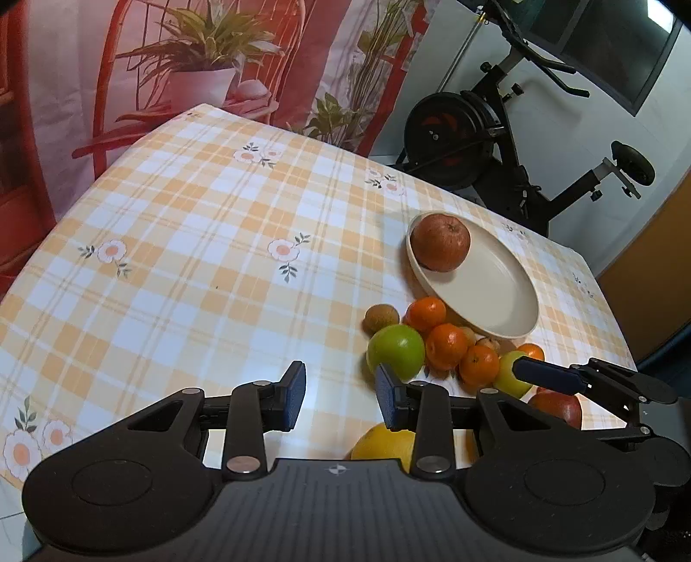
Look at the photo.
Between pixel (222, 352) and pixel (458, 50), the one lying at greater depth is pixel (458, 50).
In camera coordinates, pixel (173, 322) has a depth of 22.6 cm.
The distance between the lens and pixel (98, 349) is 18.8 cm.
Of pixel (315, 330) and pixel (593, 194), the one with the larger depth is pixel (593, 194).
